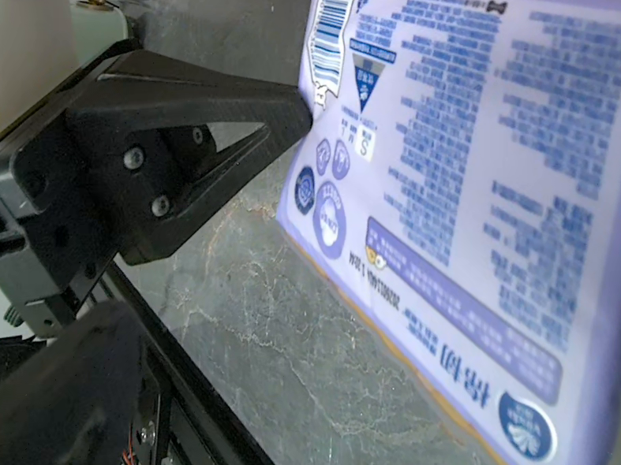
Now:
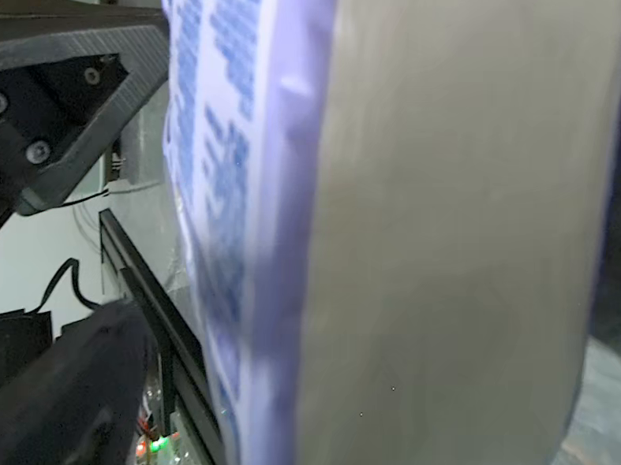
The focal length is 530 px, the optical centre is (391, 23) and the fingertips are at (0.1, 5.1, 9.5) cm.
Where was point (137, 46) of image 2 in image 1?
[276, 117]
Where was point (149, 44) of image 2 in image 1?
[287, 117]
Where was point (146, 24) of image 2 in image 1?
[285, 99]
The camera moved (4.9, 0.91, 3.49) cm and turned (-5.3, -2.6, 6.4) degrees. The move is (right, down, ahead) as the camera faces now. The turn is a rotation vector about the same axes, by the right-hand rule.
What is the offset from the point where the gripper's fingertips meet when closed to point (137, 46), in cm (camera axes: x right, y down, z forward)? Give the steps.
Same point in image 1: (276, 117)
Lens distortion: small
Corrected for the turn = (276, 117) rotated by (5.3, 2.6, -6.4) degrees = (310, 77)
Parallax in x = 310 - 137 = 173 px
Pixels from centre = 310 - 391 = -81 px
Depth = (focal length * move right - pixels from centre * move ahead) / parallax = (530 * 4.9 - (-81) * 3.49) / 173 = (2597 - (-282.69)) / 173 = 2879.69 / 173 = 16.6 cm
Right of the camera = (x - centre x) * depth / focal length = (137 - 391) * 16.6 / 530 = -8.0 cm
Down from the camera = (y - centre y) * depth / focal length = (46 - 23) * 16.6 / 530 = 0.7 cm
From the fingertips = (right, down, depth) - fingertips = (-8.0, 0.7, 16.6) - (0.1, 5.1, 9.5) = (-8.1, -4.4, 7.1) cm
Between the fingers? no
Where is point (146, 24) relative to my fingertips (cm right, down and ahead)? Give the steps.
Same point in image 1: (285, 99)
Lens distortion: small
Corrected for the turn = (285, 99) rotated by (5.3, 2.6, -6.4) degrees = (317, 59)
Parallax in x = 317 - 146 = 171 px
Pixels from centre = 317 - 391 = -74 px
Depth = (focal length * move right - pixels from centre * move ahead) / parallax = (530 * 4.9 - (-74) * 3.49) / 171 = (2597 - (-258.26)) / 171 = 2855.26 / 171 = 16.7 cm
Right of the camera = (x - centre x) * depth / focal length = (146 - 391) * 16.7 / 530 = -7.7 cm
Down from the camera = (y - centre y) * depth / focal length = (24 - 23) * 16.7 / 530 = 0.0 cm
From the fingertips = (right, down, depth) - fingertips = (-7.7, 0.0, 16.7) - (0.1, 5.1, 9.5) = (-7.8, -5.1, 7.2) cm
Between the fingers? no
